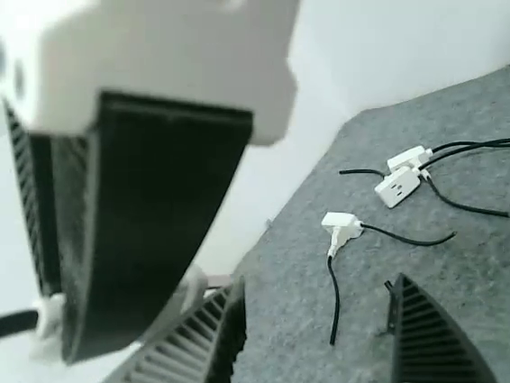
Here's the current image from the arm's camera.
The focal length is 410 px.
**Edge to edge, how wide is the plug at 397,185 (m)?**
0.032 m

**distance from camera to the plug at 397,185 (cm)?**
49.1 cm

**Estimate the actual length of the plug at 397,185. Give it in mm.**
53 mm

